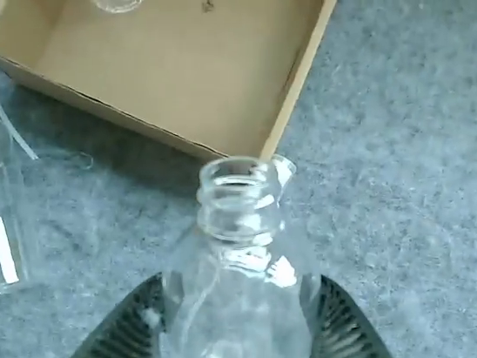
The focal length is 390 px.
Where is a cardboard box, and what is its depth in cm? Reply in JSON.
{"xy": [202, 77], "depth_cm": 23.5}
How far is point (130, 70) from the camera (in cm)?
23.0
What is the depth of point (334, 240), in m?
0.233
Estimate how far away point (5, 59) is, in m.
0.189
